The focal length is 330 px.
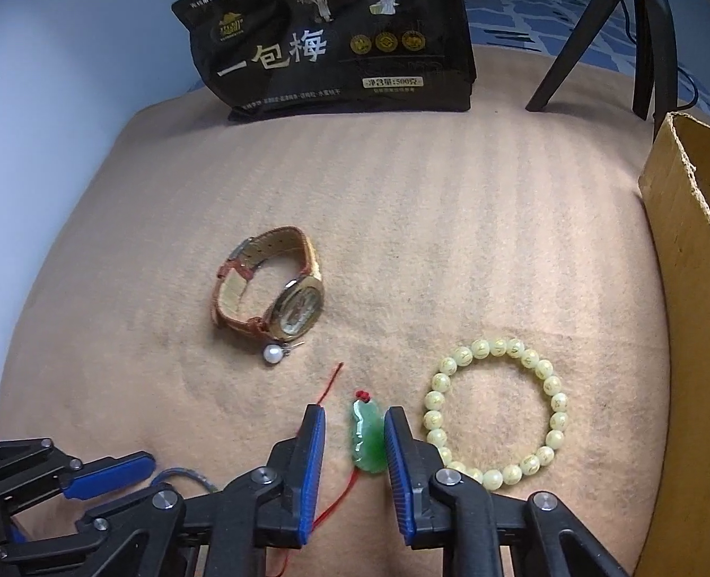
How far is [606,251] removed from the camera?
5.22 inches

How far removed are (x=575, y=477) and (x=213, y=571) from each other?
0.413ft

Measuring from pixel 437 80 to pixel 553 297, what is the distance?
17.5cm

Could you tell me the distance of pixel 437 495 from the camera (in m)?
0.070

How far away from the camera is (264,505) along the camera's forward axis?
6.3cm

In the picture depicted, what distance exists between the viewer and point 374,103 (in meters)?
0.232

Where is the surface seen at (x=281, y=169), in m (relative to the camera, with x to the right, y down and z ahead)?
(-0.052, -0.087, 0.222)

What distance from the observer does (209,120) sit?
0.315 m

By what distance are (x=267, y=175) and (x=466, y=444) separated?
0.210 meters

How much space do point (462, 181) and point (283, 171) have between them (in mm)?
122

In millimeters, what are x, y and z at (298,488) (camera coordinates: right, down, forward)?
(-14, 49, 69)

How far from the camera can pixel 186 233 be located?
0.710 feet

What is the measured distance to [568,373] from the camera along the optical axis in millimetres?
111

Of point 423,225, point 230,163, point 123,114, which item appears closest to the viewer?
point 423,225

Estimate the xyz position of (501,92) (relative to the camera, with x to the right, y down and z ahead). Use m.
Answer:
(0.122, -0.170, 0.219)

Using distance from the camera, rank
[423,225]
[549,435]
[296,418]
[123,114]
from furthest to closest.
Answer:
1. [123,114]
2. [423,225]
3. [296,418]
4. [549,435]

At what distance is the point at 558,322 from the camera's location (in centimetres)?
12.3

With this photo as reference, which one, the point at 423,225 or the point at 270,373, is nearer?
the point at 270,373

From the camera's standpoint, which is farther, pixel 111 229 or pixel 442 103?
pixel 111 229

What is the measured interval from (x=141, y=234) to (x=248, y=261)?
0.145 metres

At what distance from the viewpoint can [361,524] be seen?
4.03 inches

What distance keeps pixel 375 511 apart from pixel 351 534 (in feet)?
0.046

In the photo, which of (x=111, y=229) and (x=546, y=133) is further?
(x=111, y=229)
